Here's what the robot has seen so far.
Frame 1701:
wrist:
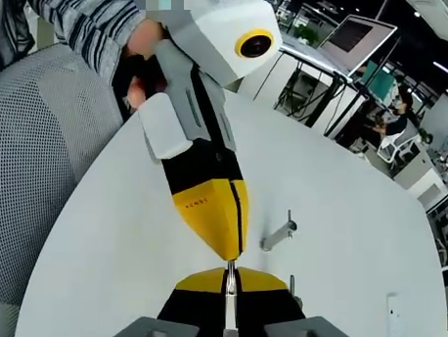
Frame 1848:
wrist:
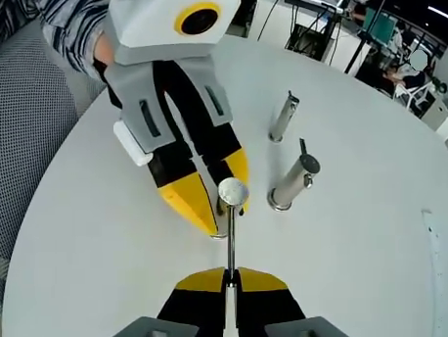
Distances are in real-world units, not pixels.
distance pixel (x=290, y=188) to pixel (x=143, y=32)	0.157 m
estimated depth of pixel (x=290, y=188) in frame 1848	0.170 m
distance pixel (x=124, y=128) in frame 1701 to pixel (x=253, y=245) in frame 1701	0.264 m
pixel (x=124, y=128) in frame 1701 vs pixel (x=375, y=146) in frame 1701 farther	pixel (x=375, y=146) in frame 1701
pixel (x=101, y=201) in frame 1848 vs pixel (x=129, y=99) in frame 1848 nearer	pixel (x=129, y=99) in frame 1848
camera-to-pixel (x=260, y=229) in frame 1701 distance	0.273 m
